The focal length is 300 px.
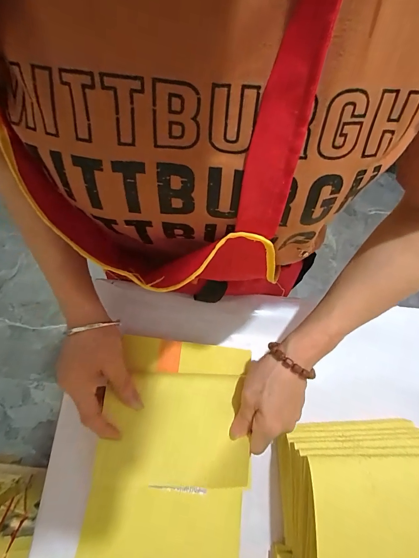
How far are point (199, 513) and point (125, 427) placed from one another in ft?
0.397

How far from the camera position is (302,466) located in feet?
0.962

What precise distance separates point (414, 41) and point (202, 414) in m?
0.336

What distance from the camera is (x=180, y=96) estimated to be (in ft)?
0.458

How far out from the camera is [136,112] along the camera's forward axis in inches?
5.71

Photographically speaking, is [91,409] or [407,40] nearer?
[407,40]

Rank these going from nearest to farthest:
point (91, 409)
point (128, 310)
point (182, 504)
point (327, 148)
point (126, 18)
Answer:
point (126, 18) → point (327, 148) → point (91, 409) → point (182, 504) → point (128, 310)

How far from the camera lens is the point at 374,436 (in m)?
0.338

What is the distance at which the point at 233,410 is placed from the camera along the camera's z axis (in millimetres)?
333

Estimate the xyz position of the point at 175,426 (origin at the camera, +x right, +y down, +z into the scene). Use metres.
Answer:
(-0.036, 0.158, 0.327)

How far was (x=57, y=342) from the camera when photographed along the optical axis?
125.7cm

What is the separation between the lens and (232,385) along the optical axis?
1.123 ft

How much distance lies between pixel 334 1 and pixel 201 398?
0.332 m

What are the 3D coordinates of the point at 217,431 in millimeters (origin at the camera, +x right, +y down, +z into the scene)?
(8, 163, 326)

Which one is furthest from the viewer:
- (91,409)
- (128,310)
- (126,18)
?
(128,310)

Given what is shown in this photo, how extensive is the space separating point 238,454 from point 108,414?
141 millimetres

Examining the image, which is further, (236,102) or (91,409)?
(91,409)

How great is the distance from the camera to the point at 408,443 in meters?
0.322

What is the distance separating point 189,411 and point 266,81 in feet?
1.016

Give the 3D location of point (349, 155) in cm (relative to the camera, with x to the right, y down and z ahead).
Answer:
(7.3, -6.4, 15.8)

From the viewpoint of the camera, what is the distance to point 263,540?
13.43 inches

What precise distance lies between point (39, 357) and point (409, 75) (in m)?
1.408
